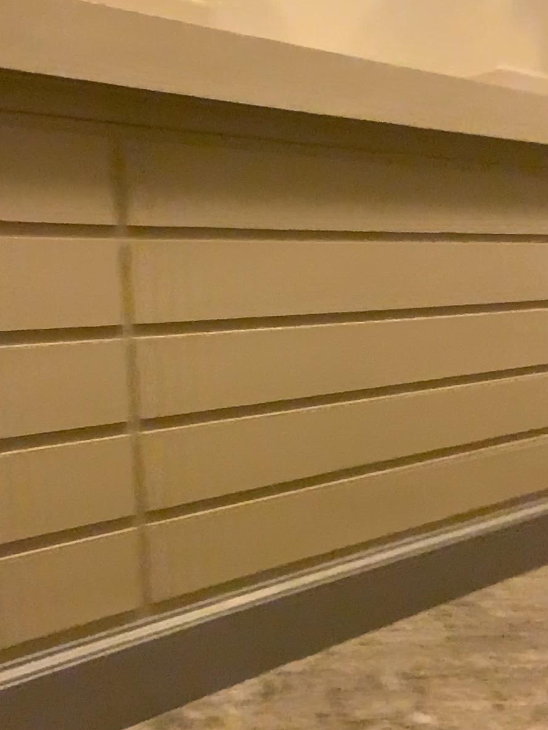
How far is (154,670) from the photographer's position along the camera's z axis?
312 centimetres

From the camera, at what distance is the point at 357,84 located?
3.74m

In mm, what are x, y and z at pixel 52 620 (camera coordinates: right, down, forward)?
(-668, 768, 2907)

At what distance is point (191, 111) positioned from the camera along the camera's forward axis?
10.6 ft

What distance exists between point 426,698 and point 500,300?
7.01ft

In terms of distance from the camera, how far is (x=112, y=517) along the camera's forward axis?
3.06 metres

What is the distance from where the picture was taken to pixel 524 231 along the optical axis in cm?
478

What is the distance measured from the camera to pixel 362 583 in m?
3.86

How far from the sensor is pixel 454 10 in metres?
4.72

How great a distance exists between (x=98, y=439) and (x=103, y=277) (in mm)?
498

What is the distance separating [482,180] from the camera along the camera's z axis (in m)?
4.52

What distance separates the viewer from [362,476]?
3.94 meters

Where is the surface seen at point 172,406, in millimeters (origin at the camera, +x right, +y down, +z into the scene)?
(-335, 140, 3231)

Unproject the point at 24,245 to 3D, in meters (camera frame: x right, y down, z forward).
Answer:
(-0.72, -0.34, 2.82)

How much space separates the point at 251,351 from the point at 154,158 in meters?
0.76

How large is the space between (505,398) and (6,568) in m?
2.72

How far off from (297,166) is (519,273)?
1.59m

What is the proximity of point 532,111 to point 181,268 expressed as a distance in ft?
7.00
